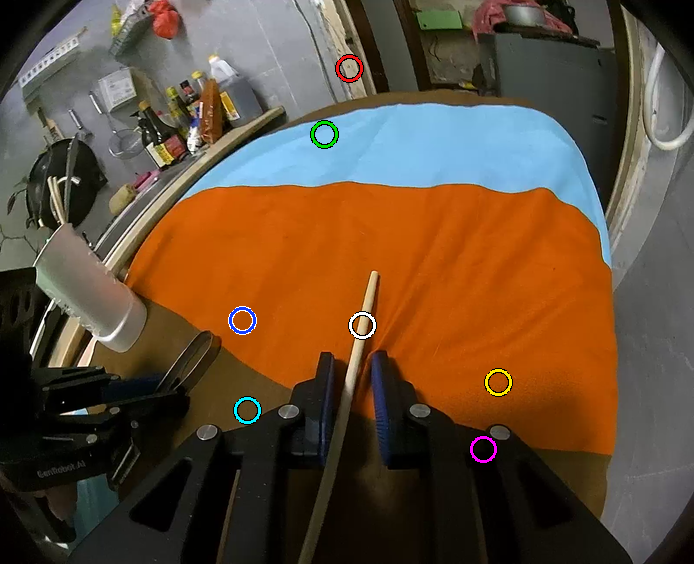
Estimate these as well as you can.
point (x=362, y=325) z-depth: 125 millimetres
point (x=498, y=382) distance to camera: 97 millimetres
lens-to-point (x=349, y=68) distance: 467 millimetres
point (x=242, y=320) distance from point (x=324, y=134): 234 millimetres
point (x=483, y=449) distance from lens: 61 millimetres
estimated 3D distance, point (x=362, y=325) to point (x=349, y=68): 644 millimetres
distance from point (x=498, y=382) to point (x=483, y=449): 44 millimetres
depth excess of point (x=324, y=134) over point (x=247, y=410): 152 millimetres
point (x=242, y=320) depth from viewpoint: 156 millimetres
